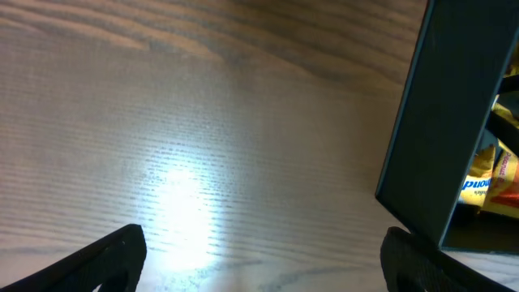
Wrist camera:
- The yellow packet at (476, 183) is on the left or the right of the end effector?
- right
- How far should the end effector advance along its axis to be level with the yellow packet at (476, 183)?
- 104 millimetres
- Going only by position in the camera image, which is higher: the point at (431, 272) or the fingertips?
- the fingertips
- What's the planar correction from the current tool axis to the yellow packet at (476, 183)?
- right 172 millimetres, then down 46 millimetres
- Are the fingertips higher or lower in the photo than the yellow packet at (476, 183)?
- lower
